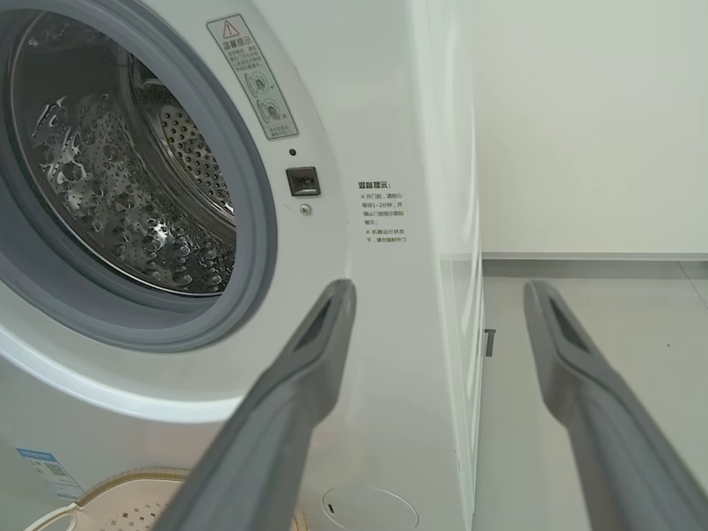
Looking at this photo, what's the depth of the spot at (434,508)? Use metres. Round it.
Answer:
0.38 m
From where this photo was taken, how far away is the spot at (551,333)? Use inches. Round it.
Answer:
3 in
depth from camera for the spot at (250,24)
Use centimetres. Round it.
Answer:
23 cm
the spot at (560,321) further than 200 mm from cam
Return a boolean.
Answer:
False
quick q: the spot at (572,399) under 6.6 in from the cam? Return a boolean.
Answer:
True
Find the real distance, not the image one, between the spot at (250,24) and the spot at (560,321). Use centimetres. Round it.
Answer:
22 cm
